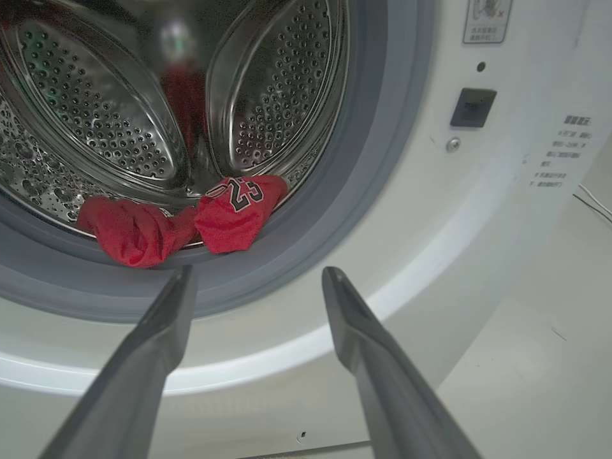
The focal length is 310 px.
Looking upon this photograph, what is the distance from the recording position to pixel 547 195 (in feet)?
0.71

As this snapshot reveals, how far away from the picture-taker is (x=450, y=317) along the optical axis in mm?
281

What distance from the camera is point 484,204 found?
0.22 m

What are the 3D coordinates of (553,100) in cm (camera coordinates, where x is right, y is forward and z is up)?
(13.5, 18.4, 7.0)

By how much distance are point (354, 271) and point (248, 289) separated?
0.09m

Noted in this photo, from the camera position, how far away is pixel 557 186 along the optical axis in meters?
0.21

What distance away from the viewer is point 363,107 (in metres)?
0.19

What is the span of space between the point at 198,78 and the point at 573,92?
42.3cm

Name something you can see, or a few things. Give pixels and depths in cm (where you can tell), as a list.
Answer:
- drum [113, 115]
- grey seal [240, 292]: 24.5 cm
- clothes [139, 232]

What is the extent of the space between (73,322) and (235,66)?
38.4 cm

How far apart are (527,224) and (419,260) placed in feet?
0.24

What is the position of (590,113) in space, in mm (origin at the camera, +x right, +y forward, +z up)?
(159, 189, 65)

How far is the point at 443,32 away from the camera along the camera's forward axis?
0.556ft

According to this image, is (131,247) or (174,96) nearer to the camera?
(131,247)

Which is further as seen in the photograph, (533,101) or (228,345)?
(228,345)

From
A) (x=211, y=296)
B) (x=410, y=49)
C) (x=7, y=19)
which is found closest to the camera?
(x=410, y=49)

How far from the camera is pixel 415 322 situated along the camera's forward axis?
276 millimetres

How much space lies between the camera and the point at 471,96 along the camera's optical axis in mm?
189
